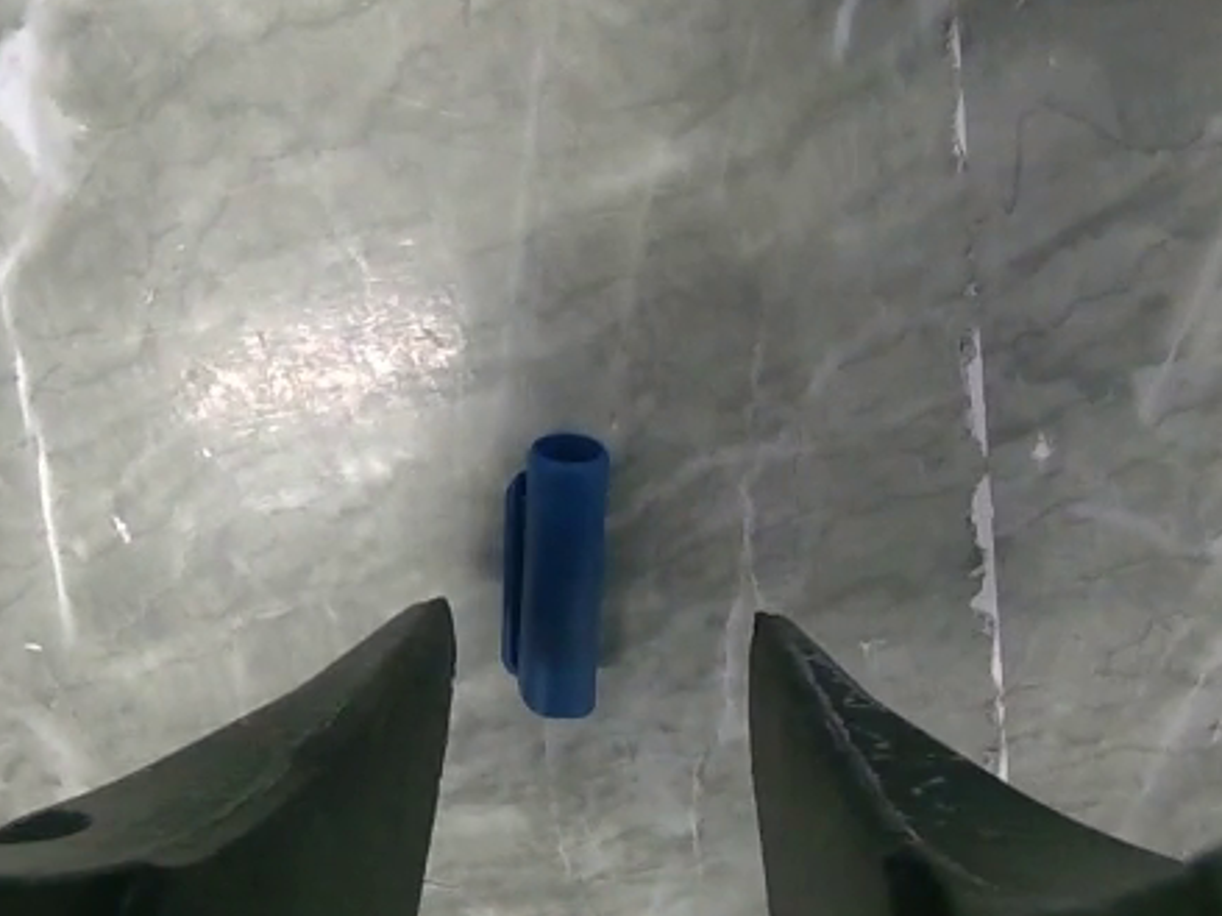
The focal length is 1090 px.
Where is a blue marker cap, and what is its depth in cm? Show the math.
Location: (552, 574)
Opposite edges: (547, 717), (558, 433)
Size in the image = sqrt((558 - 547)^2 + (717 - 433)^2) = 284 px
Real size: about 4.2 cm
Depth = focal length * real size / size in the image = 1090 * 4.2 / 284 = 16.1 cm
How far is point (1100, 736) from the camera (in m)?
0.171
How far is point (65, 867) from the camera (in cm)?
6.1
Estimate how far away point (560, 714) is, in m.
0.161
